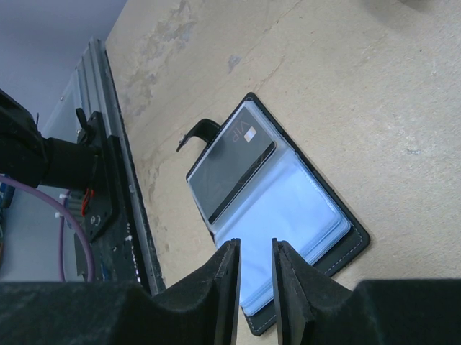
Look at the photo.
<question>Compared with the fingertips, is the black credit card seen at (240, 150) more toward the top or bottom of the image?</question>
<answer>top</answer>
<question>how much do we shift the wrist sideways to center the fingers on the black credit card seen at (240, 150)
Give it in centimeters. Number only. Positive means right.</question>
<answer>-1.3</answer>
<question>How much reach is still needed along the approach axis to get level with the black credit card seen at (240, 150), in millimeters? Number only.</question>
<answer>101</answer>
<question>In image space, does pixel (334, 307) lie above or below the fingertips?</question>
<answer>below</answer>
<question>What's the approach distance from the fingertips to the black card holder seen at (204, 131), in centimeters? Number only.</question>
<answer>14.1</answer>
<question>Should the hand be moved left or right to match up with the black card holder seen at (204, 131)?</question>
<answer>left</answer>
